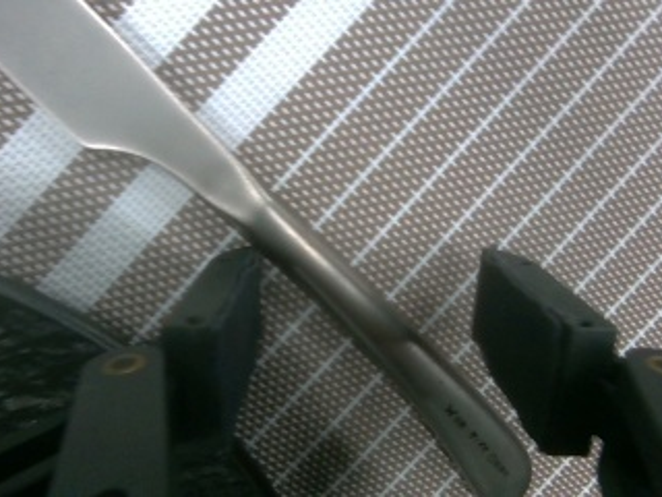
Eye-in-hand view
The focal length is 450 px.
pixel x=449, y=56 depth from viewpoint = 10 cm.
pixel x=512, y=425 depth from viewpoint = 12 cm.
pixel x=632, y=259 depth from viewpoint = 12 cm.
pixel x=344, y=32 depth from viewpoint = 10 cm.
